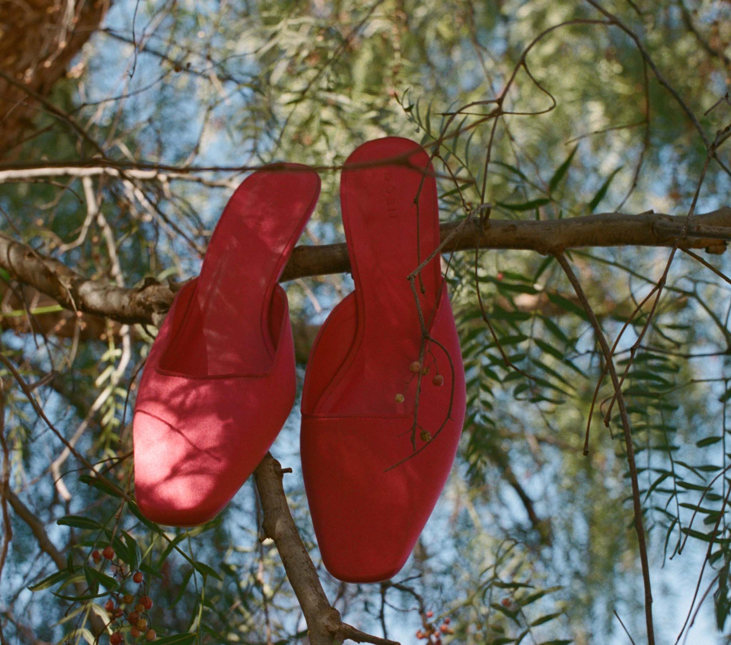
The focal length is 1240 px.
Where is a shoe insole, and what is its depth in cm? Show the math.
Position in the image: (382, 277)
Opposite edges: (366, 413), (399, 139)
Apparent size = √((399 - 366)² + (413 - 139)²) = 276 px
Real size ≈ 16.7 cm
Depth = focal length · real size / apparent size = 1240 · 16.7 / 276 = 75.0 cm
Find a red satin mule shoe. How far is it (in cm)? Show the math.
Position in the image: (381, 374)
Opposite edges: (366, 579), (399, 140)
Apparent size = √((399 - 366)² + (579 - 140)²) = 440 px
Real size ≈ 24.6 cm
Depth = focal length · real size / apparent size = 1240 · 24.6 / 440 = 69.3 cm
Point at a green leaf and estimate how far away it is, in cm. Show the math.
Position in the image: (525, 205)
Opposite edges: (497, 205), (550, 200)
Apparent size = √((550 - 497)² + (205 - 200)²) = 53 px
Real size ≈ 3.2 cm
Depth = focal length · real size / apparent size = 1240 · 3.2 / 53 = 74.9 cm
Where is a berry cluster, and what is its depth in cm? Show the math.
Position in the image: (130, 603)
Opposite edges: (108, 546), (137, 637)
Apparent size = √((137 - 108)² + (637 - 546)²) = 96 px
Real size ≈ 4.9 cm
Depth = focal length · real size / apparent size = 1240 · 4.9 / 96 = 63.3 cm
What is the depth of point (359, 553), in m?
0.638
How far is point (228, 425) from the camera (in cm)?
62.7
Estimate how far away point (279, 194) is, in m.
0.792
